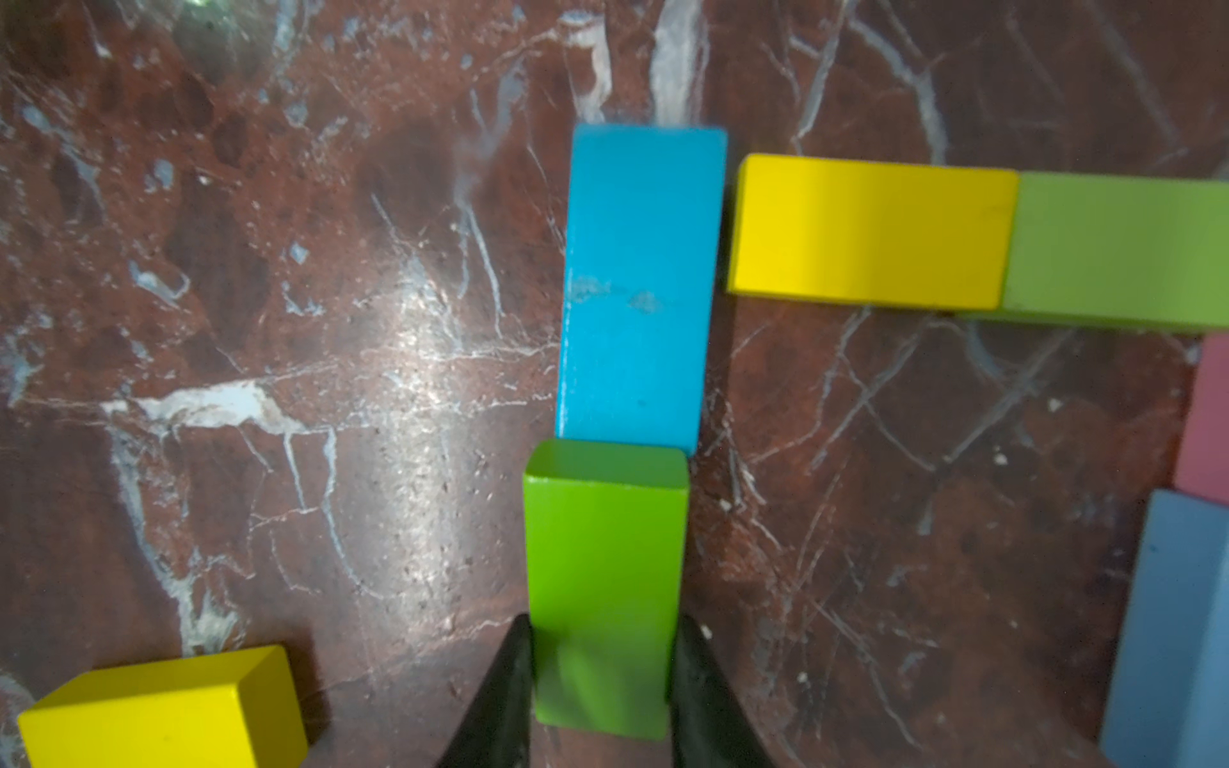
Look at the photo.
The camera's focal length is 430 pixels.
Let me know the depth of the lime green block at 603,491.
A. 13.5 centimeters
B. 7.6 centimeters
B

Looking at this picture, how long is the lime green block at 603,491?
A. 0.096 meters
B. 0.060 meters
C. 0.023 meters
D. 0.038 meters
B

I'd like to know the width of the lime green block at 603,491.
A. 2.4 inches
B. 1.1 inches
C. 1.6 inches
B

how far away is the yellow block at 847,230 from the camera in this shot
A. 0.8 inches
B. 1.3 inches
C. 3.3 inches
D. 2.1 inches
C

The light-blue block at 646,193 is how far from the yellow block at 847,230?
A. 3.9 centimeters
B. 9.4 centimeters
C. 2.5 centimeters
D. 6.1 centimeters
A

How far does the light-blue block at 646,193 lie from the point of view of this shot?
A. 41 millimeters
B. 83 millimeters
B

